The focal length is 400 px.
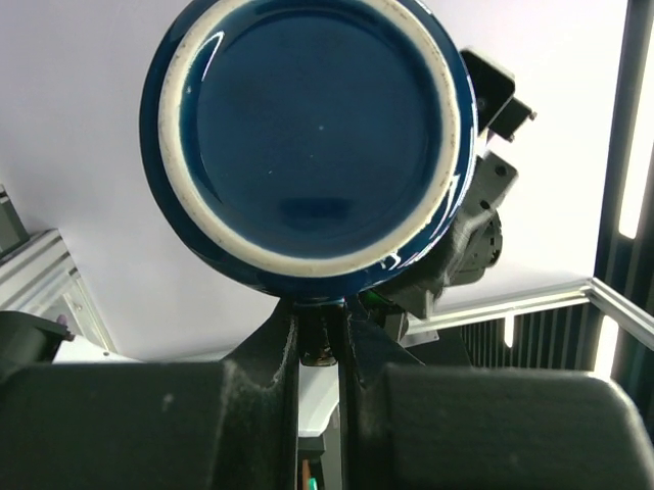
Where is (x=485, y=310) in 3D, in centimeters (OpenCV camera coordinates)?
(30.4, 12.3, 77.0)

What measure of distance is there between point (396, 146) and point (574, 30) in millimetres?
632

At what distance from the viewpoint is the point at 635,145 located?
204.5 cm

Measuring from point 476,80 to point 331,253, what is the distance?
7.77 inches

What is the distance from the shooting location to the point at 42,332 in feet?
1.224

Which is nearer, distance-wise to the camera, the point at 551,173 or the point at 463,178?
the point at 463,178

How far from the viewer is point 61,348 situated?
38.2 cm

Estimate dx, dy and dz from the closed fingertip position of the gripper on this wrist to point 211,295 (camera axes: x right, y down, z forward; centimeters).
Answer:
(-20.8, 6.9, 57.5)

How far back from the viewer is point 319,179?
0.359ft

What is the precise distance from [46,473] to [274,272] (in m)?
0.074

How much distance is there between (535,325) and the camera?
3.319 meters

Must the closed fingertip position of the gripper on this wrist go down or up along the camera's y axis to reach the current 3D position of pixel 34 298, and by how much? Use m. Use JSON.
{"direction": "down", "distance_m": 0.055}

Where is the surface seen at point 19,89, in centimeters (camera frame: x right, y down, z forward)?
(-42.5, -21.8, 54.8)

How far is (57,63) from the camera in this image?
53.9cm

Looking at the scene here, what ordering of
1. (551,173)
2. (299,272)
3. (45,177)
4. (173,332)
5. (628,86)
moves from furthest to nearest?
(628,86) → (173,332) → (551,173) → (45,177) → (299,272)

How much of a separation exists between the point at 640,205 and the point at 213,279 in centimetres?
231.3

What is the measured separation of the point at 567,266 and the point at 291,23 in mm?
796

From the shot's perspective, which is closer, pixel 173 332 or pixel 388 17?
pixel 388 17

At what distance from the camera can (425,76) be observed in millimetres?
106

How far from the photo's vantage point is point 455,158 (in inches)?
4.09

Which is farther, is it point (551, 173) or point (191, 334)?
point (191, 334)

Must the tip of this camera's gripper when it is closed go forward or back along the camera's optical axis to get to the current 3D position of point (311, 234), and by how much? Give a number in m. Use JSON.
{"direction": "back", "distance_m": 0.043}

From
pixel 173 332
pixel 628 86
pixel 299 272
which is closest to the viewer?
pixel 299 272

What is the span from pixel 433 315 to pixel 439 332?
12.0 centimetres

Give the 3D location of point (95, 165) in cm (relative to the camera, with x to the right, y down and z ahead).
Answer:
(-35.4, -12.4, 60.5)

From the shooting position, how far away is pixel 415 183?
0.349 feet

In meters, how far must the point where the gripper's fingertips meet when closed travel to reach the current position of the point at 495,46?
0.573
